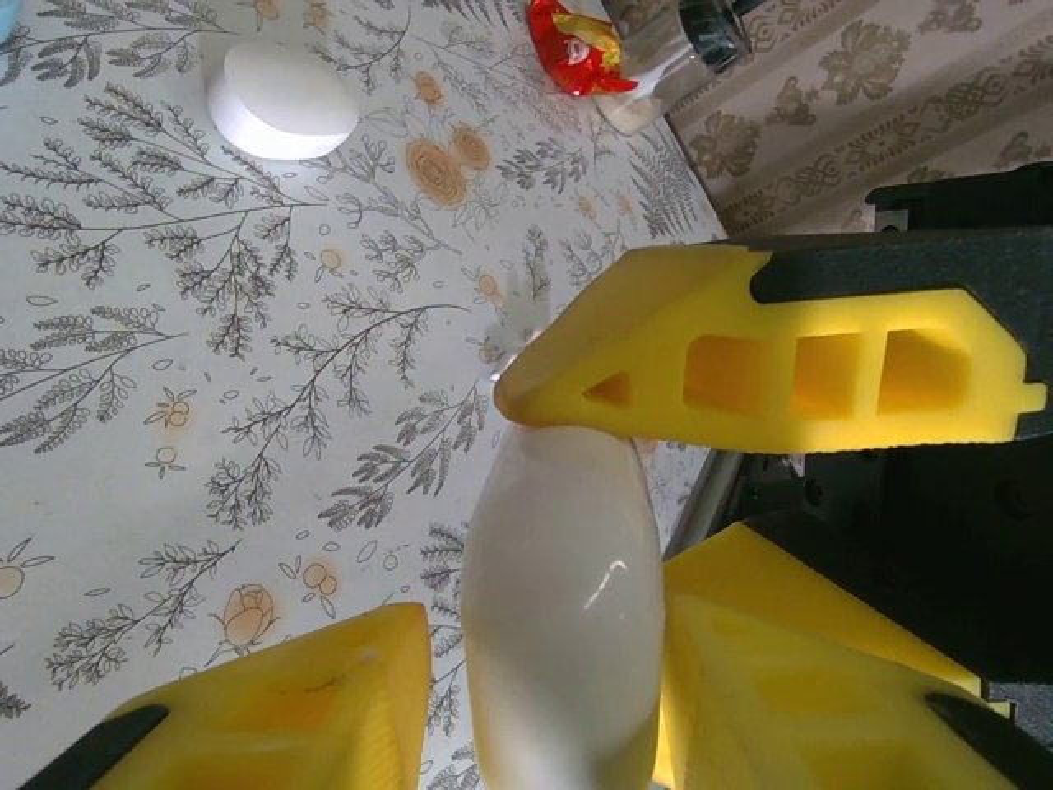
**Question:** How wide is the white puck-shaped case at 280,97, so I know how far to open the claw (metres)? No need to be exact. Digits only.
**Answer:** 0.05

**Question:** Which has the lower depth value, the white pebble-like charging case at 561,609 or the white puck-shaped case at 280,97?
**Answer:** white pebble-like charging case

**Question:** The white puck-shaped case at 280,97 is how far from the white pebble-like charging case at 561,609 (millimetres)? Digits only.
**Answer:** 249

